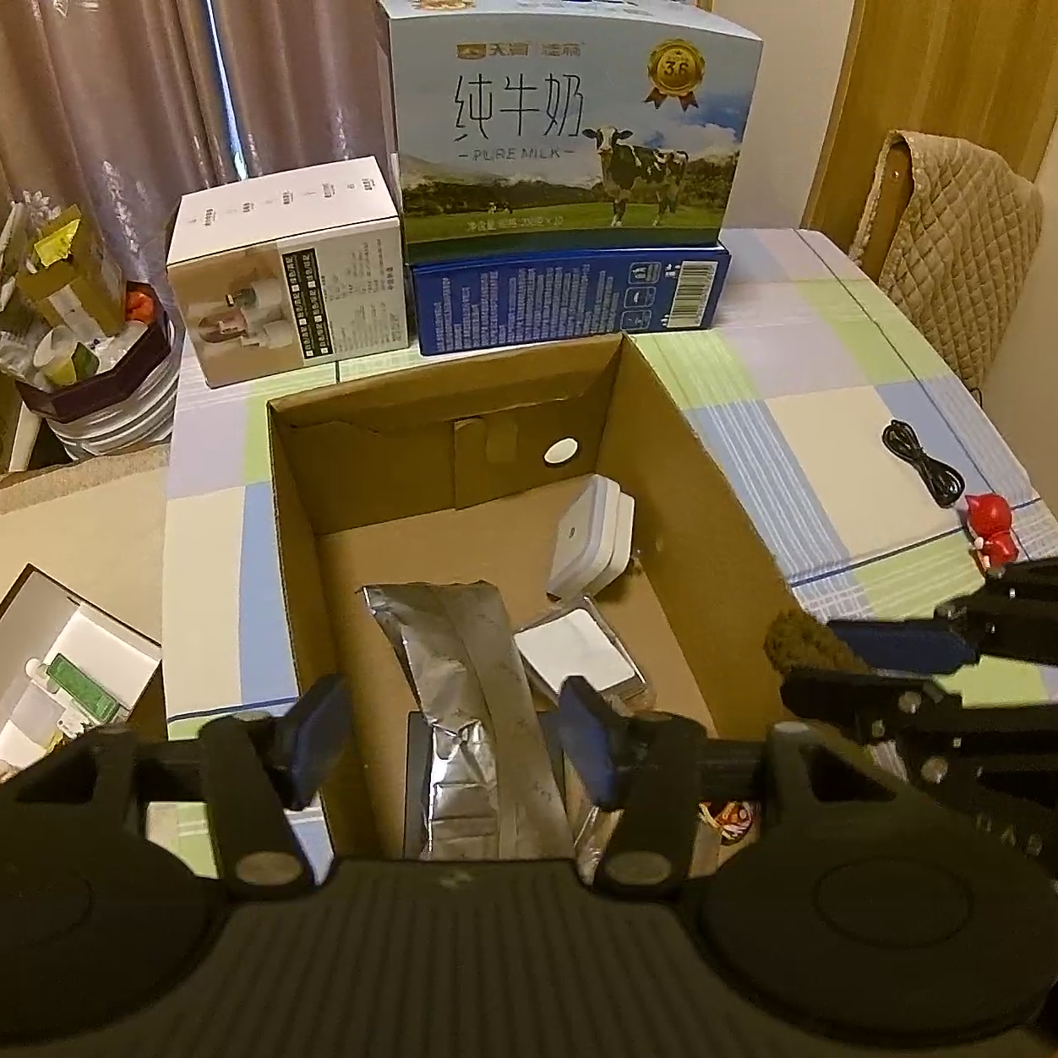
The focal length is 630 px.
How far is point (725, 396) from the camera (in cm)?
49.8
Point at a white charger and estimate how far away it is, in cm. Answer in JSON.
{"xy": [595, 541], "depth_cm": 34.8}
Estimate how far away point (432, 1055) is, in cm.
3.7
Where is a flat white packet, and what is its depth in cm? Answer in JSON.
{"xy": [578, 655], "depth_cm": 33.7}
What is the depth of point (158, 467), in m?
0.82
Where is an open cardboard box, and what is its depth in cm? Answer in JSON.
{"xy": [692, 473], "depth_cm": 31.2}
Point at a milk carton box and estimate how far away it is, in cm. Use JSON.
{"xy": [557, 135], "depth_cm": 37.5}
